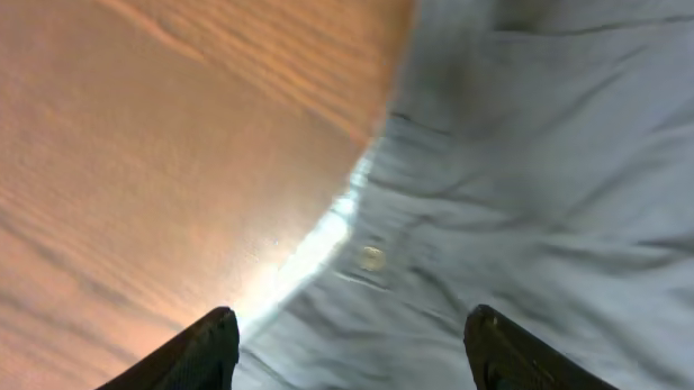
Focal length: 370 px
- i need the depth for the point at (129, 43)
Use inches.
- Around 11 in.
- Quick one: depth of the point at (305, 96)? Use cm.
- The depth is 26 cm.
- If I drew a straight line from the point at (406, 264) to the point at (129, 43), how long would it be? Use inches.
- Around 10 in, point to point.
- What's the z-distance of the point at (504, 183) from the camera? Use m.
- 0.25 m.
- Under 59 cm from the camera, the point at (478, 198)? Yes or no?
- yes
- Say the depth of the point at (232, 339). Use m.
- The depth is 0.10 m.
